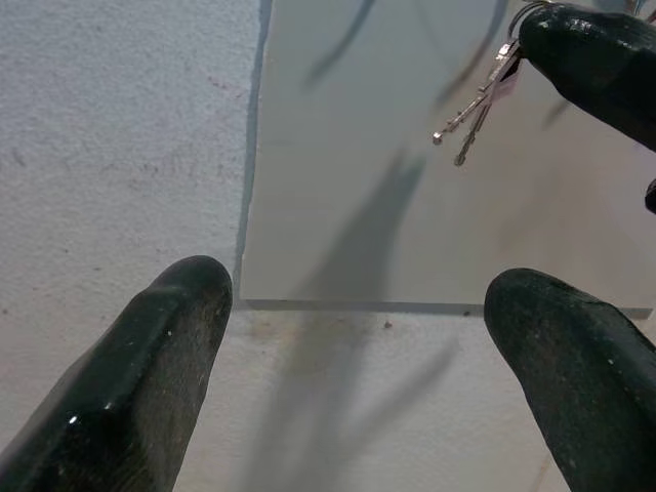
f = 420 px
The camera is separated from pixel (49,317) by 16 centimetres.
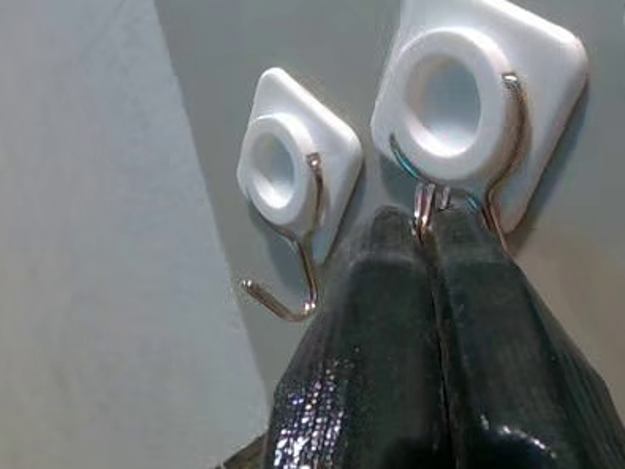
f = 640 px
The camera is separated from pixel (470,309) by 7 centimetres.
